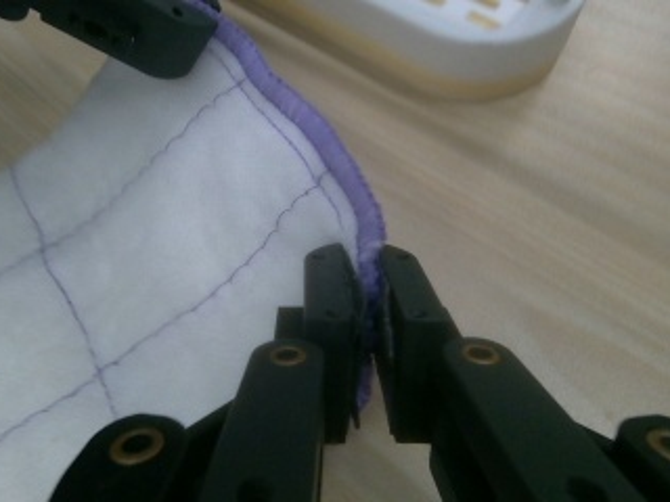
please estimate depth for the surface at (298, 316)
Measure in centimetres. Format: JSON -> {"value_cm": 8.3}
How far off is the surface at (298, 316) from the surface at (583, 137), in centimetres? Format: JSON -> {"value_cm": 12.0}
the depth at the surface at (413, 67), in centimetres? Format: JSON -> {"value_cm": 15.3}
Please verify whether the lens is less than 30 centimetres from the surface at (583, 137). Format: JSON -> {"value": true}
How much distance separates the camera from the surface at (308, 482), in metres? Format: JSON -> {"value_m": 0.046}
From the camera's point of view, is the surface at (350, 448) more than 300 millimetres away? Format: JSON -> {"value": false}
